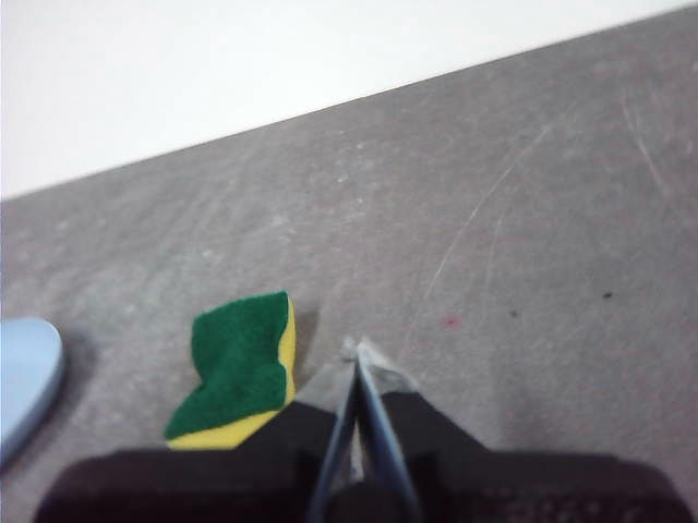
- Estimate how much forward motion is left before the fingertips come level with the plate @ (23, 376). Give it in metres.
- 0.211m
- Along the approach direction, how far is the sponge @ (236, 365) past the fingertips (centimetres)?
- 12.7cm
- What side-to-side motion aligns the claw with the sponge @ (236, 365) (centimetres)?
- left: 6.9cm
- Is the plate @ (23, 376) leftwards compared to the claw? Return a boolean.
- true
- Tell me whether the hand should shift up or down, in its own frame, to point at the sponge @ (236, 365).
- down
